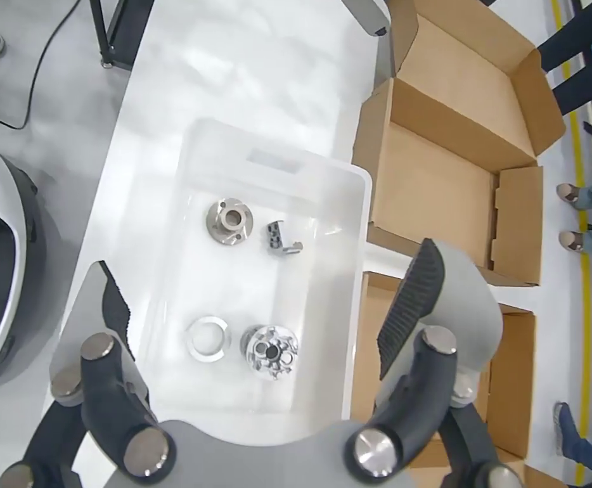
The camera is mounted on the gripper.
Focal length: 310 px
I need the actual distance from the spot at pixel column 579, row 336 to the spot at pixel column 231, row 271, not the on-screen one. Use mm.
2044 mm

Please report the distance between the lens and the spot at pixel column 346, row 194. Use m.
0.356 m

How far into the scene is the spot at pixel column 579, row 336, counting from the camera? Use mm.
1604 mm

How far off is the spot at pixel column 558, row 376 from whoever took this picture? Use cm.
151.5 cm

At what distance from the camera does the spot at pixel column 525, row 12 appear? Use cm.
182.4 cm

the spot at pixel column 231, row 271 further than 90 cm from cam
No

